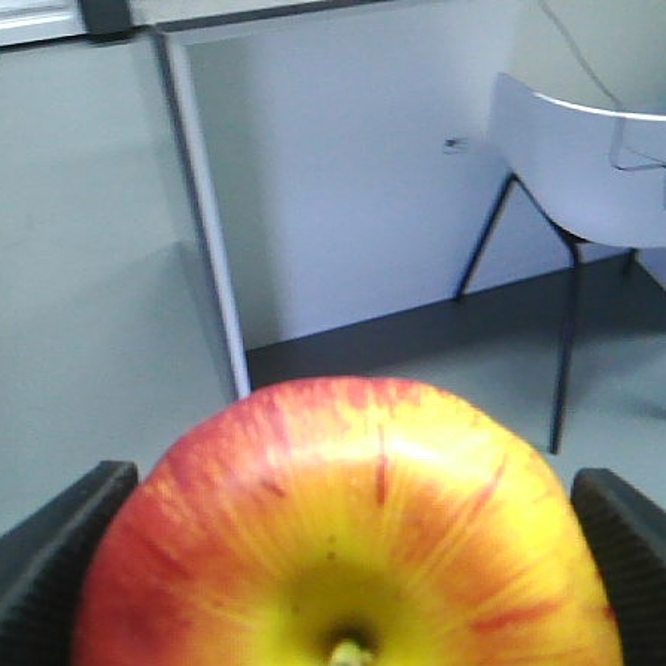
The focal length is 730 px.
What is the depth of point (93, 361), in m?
1.744
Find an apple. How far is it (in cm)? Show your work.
Position in the image: (352, 547)
Endpoints: (100, 546), (586, 546)
Size in pixels = 586 - 100 = 486 px
Real size ≈ 6.4 cm
Distance from the camera = focal length * real size / size in pixels = 730 * 6.4 / 486 = 9.6 cm
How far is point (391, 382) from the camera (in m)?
0.110
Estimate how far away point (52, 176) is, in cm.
226.7
